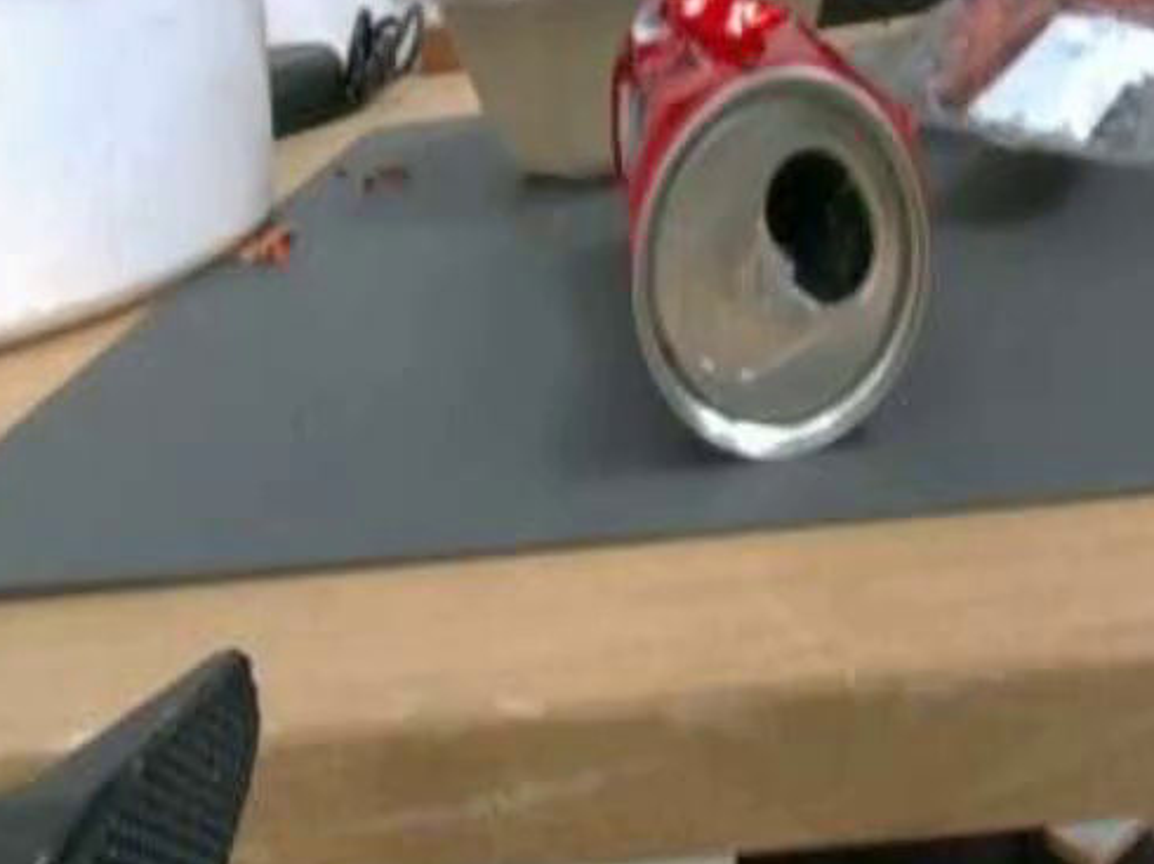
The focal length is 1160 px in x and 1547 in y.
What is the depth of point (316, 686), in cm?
17.8
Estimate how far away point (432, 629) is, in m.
0.188
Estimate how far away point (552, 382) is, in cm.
26.6
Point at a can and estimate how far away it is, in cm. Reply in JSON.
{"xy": [783, 269], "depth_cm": 20.7}
